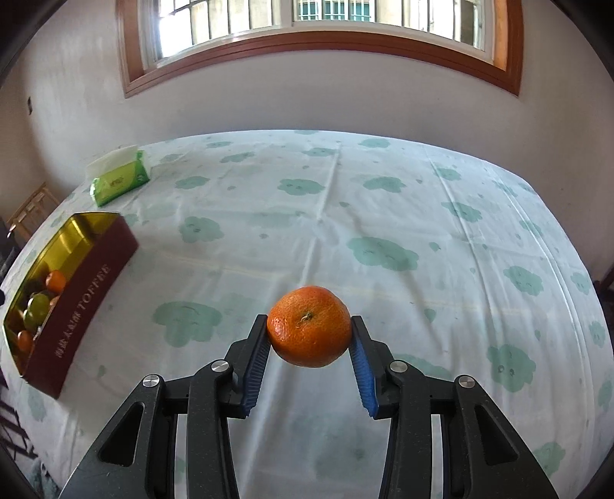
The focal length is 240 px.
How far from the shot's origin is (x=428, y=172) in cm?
34.8

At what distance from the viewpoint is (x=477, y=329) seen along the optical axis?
0.160m

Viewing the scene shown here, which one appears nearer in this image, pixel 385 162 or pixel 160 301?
pixel 160 301

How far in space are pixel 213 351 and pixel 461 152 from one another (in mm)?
836

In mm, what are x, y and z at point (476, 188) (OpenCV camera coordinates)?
(296, -126, 324)

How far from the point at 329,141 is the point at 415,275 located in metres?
0.354

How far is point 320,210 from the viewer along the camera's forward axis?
273 mm

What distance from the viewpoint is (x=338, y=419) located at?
0.126 m

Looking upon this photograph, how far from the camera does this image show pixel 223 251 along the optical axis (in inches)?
9.11

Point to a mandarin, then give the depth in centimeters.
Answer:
[308, 326], 9.7 centimeters

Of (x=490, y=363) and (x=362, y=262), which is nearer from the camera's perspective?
(x=490, y=363)

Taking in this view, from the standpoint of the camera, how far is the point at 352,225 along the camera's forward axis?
0.829 ft

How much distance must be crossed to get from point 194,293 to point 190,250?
0.200ft

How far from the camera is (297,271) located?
0.693 feet

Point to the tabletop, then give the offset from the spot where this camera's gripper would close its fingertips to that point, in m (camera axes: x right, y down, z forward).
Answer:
(383, 215), offset (0.087, -0.089, 0.135)

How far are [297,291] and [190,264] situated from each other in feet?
0.520

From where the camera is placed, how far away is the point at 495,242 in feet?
0.760

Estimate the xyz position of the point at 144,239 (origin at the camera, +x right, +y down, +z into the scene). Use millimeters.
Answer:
(-213, -27, 252)

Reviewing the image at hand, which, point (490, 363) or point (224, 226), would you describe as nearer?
point (490, 363)
